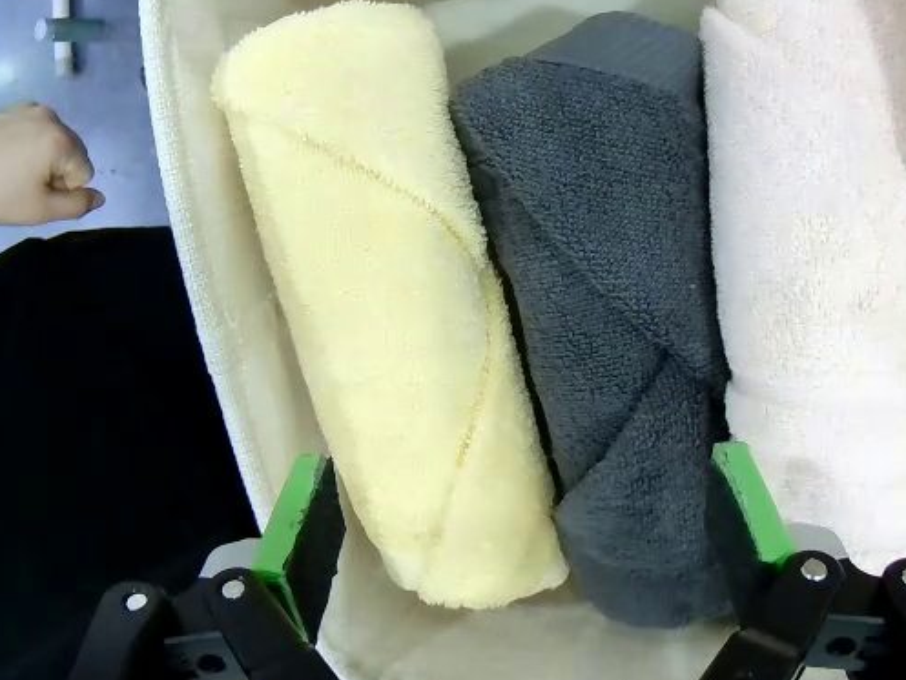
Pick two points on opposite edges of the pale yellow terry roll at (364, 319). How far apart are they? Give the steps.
True size ≈ 6.4 cm
Endpoints: (294, 342), (494, 279)
Apparent size = √((494 − 294)² + (342 − 279)²) = 210 px
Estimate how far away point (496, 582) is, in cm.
20.9
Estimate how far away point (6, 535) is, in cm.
28.3
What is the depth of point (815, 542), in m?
0.099
